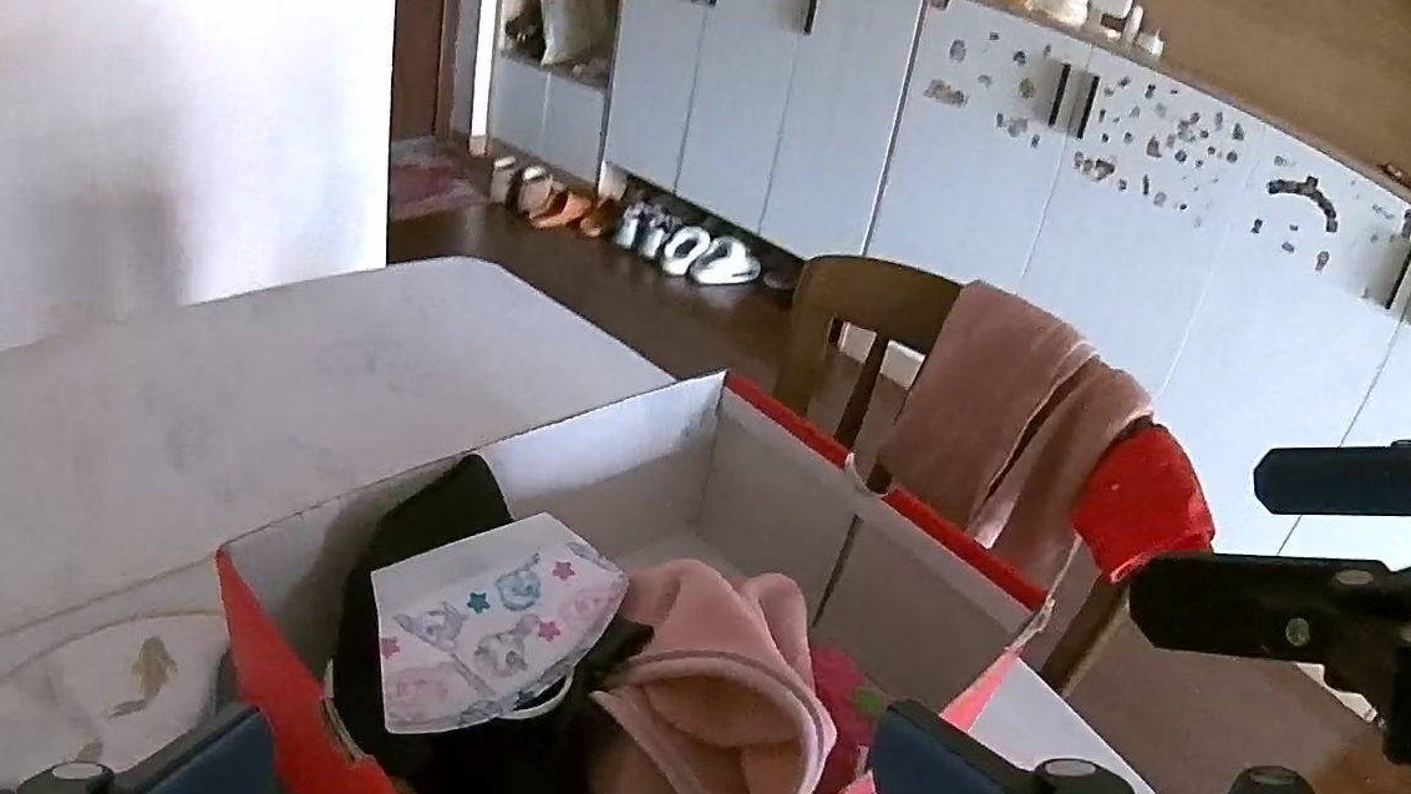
Q1. Starting from the middle of the photo, should the arm slide right or left to avoid the black garment located at x=435, y=516?
A1. Right

Q2. Does a rightward nudge carry the red cardboard box located at x=334, y=755 away from the centre or toward the centre of the image?
A2. Toward the centre

